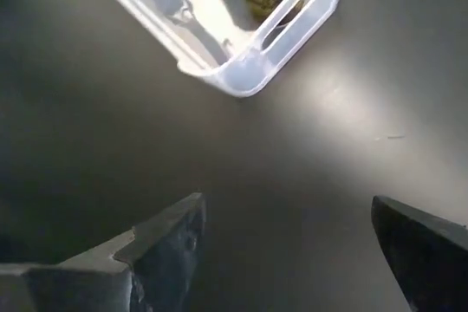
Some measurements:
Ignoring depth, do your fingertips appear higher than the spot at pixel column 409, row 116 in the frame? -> No
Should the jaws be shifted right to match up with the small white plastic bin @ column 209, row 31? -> No
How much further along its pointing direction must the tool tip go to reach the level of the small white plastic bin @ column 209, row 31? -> About 0.171 m
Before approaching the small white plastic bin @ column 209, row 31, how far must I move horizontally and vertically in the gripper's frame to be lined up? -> Left: 0.058 m, up: 0.073 m
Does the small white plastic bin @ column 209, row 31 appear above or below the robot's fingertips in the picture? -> Above
